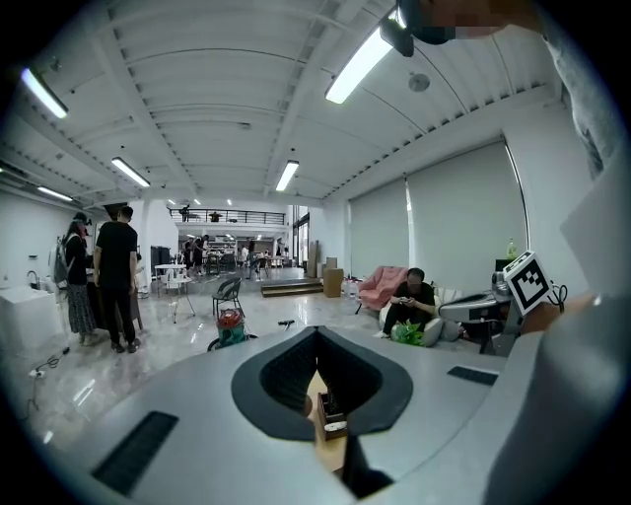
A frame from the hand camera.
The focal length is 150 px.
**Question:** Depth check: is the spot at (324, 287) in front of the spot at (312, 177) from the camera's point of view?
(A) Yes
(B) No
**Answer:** B

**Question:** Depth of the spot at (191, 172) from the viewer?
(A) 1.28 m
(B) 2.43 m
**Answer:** B

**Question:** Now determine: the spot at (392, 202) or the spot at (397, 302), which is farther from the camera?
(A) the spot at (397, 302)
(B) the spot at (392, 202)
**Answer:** B

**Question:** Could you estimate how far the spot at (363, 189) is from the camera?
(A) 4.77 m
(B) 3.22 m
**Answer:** B

